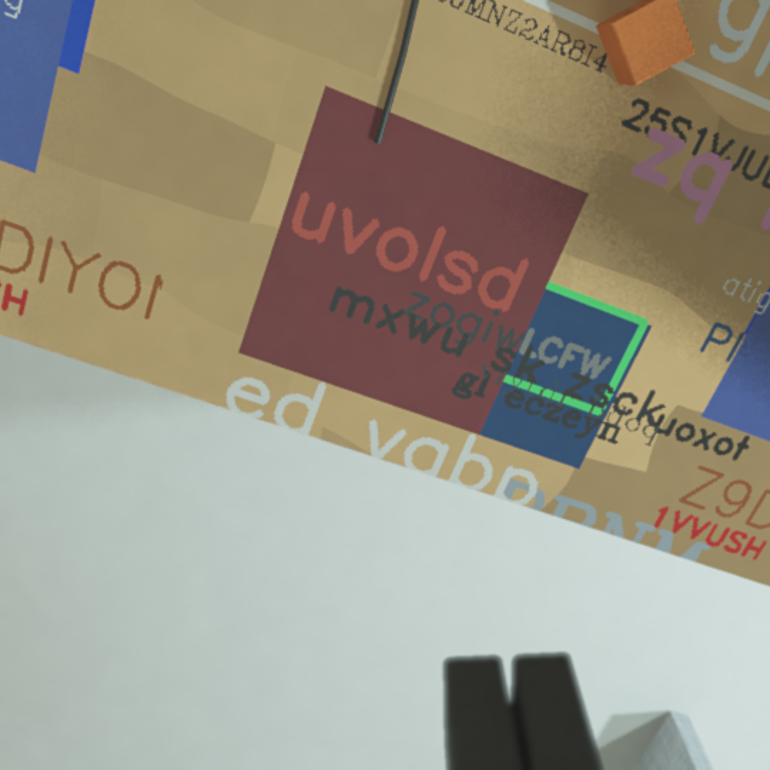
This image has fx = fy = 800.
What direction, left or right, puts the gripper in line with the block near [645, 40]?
right
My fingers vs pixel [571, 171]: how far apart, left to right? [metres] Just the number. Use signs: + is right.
0.067
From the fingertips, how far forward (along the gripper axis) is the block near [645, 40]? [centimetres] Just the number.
26.7
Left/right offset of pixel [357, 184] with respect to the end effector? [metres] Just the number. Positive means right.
-0.028
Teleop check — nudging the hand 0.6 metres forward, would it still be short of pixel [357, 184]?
No
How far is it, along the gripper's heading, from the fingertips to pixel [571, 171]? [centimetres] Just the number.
29.2
